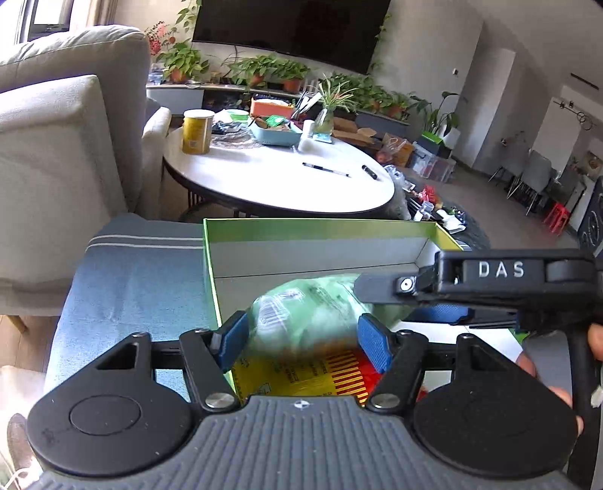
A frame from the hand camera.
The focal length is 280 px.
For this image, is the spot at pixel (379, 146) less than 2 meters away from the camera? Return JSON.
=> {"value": false}
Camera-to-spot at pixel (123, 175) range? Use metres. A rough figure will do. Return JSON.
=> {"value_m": 0.40}
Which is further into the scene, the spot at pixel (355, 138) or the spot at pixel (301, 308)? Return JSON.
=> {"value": "spot at pixel (355, 138)"}
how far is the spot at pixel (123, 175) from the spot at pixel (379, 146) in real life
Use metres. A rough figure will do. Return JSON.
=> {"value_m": 2.43}
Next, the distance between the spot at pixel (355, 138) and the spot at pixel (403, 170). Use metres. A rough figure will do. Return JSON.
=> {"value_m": 0.71}
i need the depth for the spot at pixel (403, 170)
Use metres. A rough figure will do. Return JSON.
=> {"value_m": 2.52}
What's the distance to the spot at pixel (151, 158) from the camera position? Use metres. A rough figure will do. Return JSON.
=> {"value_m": 0.56}
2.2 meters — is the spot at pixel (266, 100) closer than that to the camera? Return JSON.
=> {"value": true}
